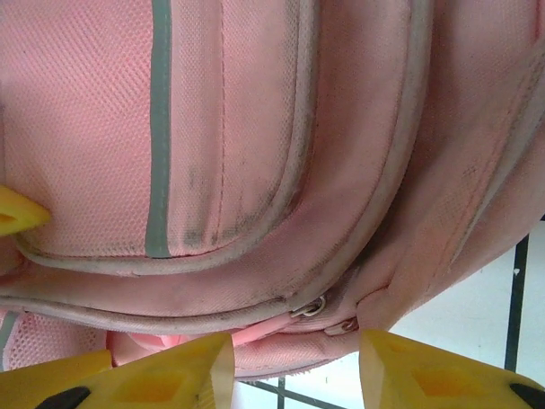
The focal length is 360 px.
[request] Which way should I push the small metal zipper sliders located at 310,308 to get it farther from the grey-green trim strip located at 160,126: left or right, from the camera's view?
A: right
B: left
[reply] A
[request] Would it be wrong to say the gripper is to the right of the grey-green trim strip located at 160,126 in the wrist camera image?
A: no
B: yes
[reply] A
